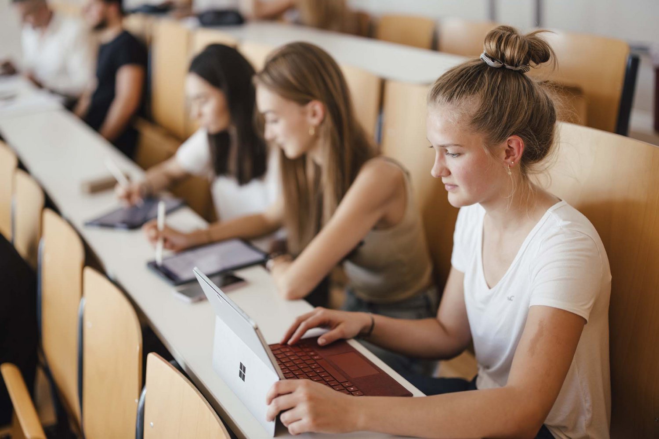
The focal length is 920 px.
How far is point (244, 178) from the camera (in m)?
2.474
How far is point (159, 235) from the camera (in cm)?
208.7
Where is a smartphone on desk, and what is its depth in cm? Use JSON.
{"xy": [198, 293], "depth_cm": 186.8}
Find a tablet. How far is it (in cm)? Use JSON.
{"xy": [209, 260], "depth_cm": 202.6}
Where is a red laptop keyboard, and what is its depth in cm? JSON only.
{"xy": [310, 367], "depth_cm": 154.9}
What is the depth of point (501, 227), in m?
1.604
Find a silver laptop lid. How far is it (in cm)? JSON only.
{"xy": [237, 320], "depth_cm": 142.0}
